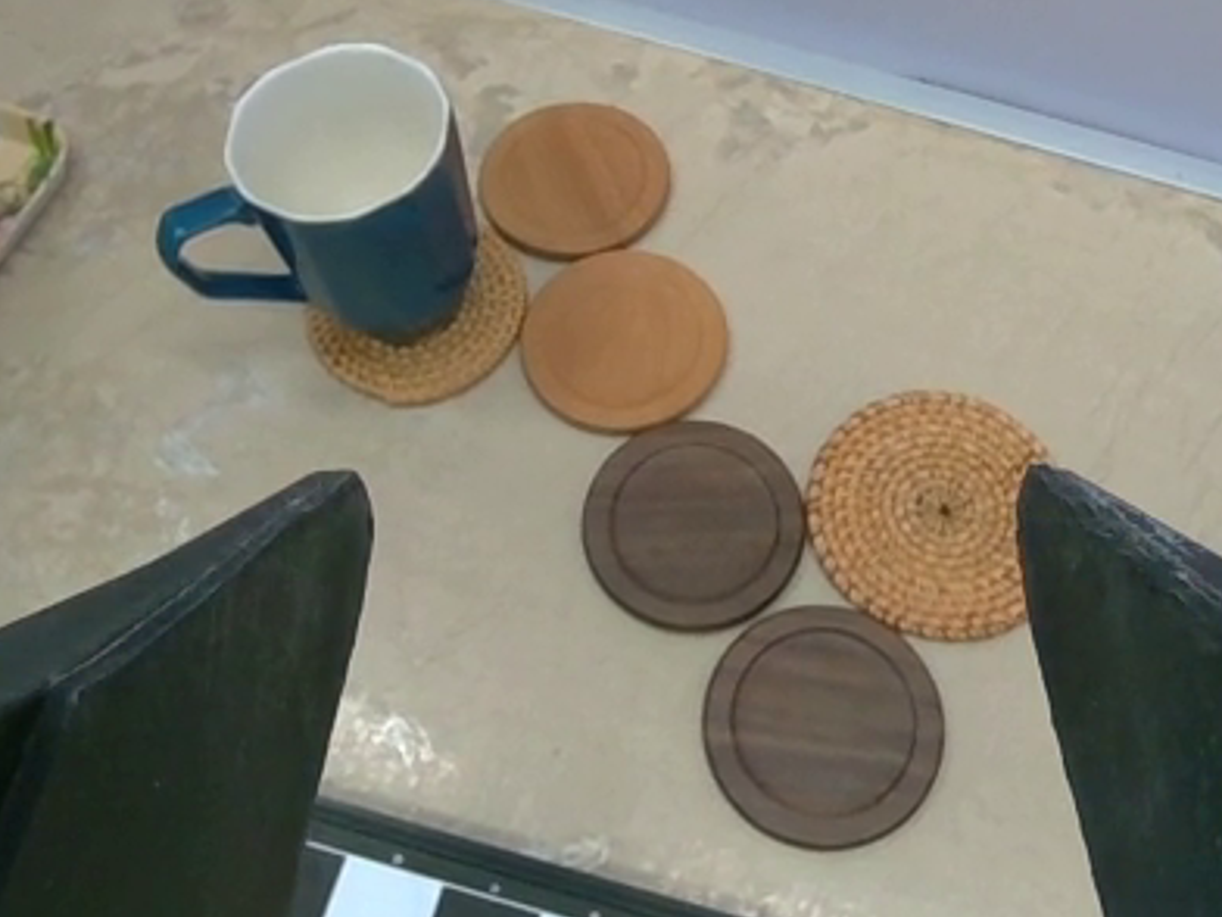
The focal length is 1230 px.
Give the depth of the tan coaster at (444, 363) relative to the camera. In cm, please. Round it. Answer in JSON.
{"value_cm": 54}

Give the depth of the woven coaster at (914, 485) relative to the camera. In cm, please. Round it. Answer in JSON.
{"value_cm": 51}

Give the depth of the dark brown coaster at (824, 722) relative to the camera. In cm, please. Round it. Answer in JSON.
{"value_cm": 46}

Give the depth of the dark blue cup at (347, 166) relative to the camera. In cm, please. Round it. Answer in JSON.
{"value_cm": 49}

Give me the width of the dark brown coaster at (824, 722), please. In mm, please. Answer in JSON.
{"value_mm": 89}

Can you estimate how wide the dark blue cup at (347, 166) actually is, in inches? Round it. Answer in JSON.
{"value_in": 4}

